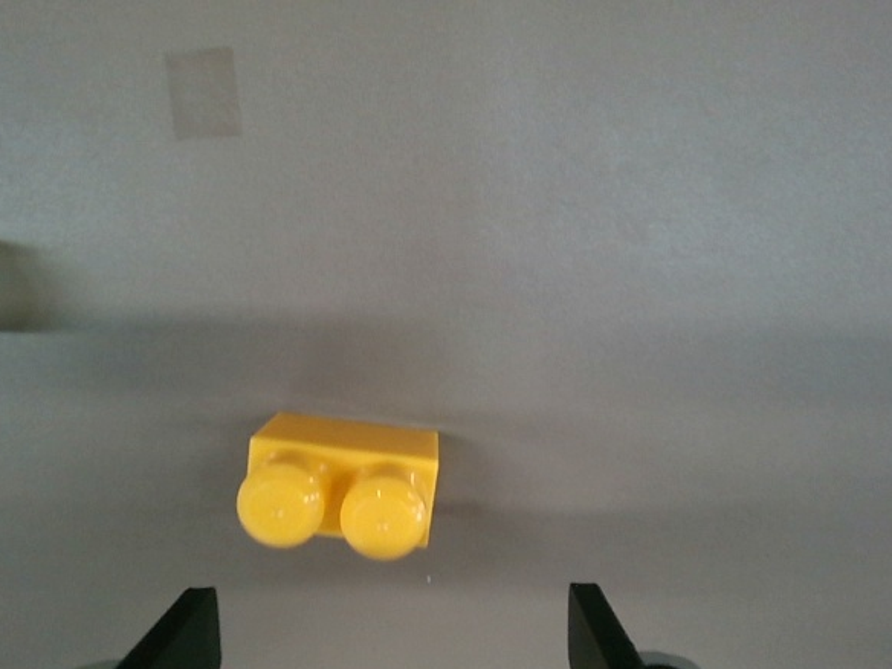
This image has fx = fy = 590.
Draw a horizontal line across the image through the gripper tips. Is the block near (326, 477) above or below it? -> above
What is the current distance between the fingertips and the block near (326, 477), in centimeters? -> 4.7
